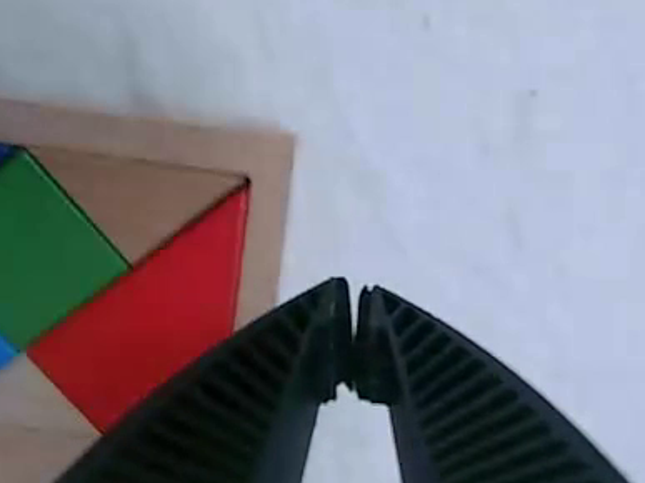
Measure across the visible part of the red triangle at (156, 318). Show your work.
True size ≈ 6.1 cm
Endpoints: (62, 392), (242, 253)
Apparent size = √((242 − 62)² + (392 − 253)²) = 227 px
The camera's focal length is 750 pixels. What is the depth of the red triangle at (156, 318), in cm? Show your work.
Distance = focal length × true size / apparent size = 750 × 6.1 / 227 = 20.2 cm
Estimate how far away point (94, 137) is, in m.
0.18
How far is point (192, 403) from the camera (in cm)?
9.7
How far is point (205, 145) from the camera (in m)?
0.18
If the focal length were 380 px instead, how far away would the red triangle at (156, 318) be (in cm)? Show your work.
Distance = focal length × true size / apparent size = 380 × 6.1 / 227 = 10.2 cm
